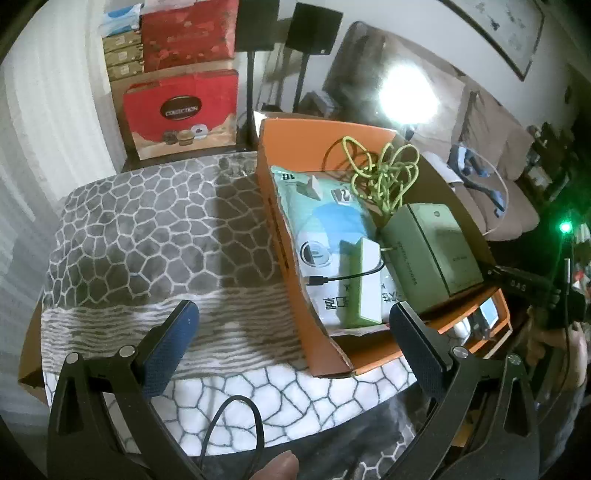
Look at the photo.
farthest of the point at (x=442, y=80) and the point at (x=177, y=292): point at (x=442, y=80)
the point at (x=362, y=98) depth (from camera) (inches): 29.8
shallower of the point at (x=257, y=303) and the point at (x=439, y=103): point at (x=257, y=303)
the point at (x=331, y=185) farther than the point at (x=260, y=398) by (inches): 5.8
